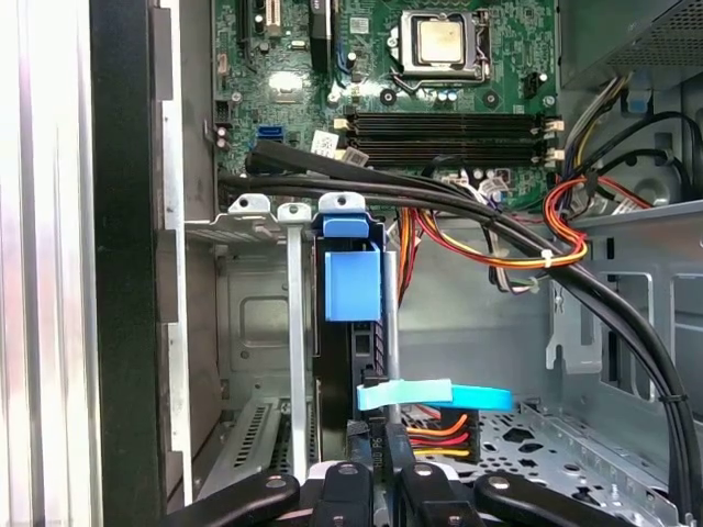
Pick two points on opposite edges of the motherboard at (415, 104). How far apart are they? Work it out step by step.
True span ≈ 24.2 cm
Edge pixels: (214, 104), (556, 104)
Span in pixels = 556 - 214 = 342 px
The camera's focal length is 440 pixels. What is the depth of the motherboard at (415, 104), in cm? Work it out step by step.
Depth = focal length · true span / span in pixels = 440 · 24.2 / 342 = 31.1 cm
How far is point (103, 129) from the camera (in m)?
0.138
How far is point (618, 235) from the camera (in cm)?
25.6
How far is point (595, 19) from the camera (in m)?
0.282
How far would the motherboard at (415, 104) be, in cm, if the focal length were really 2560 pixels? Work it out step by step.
Depth = focal length · true span / span in pixels = 2560 · 24.2 / 342 = 181.1 cm
